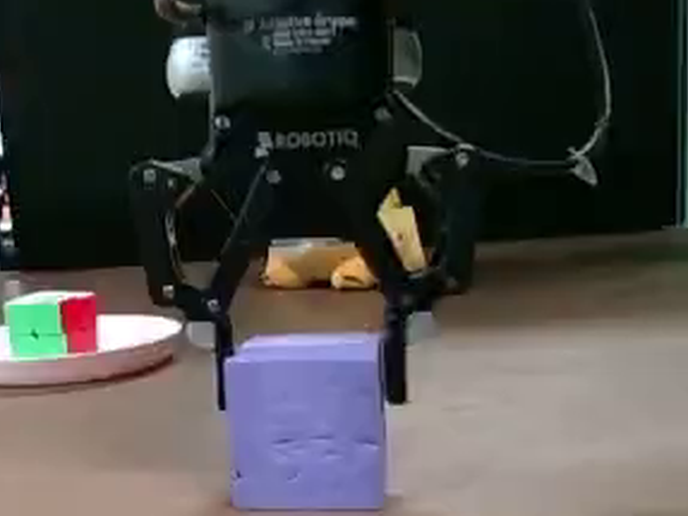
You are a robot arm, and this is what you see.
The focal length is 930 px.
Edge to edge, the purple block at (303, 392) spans 60 mm.
